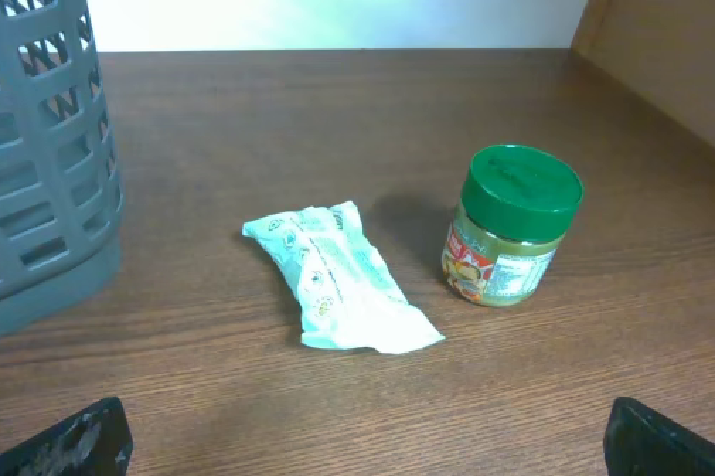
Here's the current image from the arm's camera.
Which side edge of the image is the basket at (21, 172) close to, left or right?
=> left
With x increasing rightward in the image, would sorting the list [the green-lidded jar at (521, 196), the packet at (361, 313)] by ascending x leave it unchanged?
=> no
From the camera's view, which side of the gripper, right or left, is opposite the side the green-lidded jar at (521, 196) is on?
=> left
